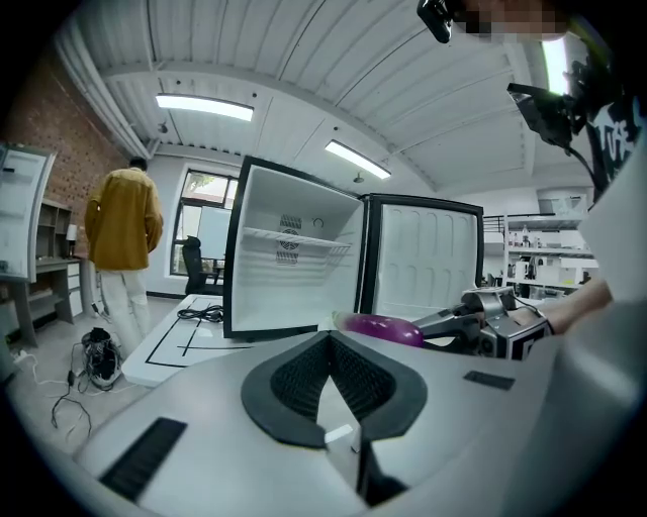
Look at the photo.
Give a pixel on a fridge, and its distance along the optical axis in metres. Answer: (294, 264), 0.62m
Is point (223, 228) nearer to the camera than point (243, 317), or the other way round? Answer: point (243, 317)
